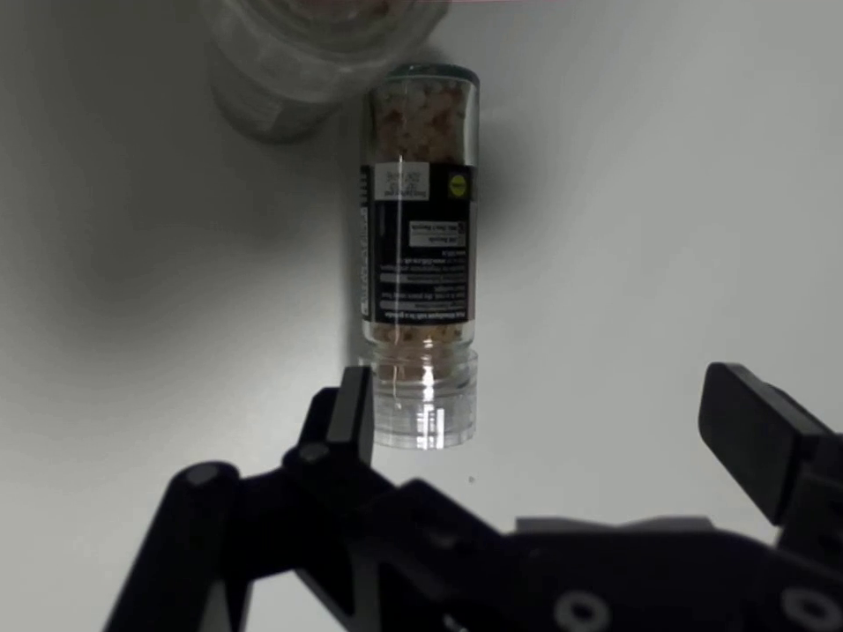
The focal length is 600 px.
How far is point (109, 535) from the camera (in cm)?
22.4
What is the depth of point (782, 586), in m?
0.073
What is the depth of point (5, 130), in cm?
19.6
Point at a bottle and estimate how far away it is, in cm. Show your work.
Position in the image: (423, 104)
Edges: (417, 448), (420, 64)
Span in the image = sqrt((420 - 417)^2 + (448 - 64)^2) = 384 px
True span ≈ 13.1 cm
Depth = focal length * true span / span in the image = 600 * 13.1 / 384 = 20.5 cm
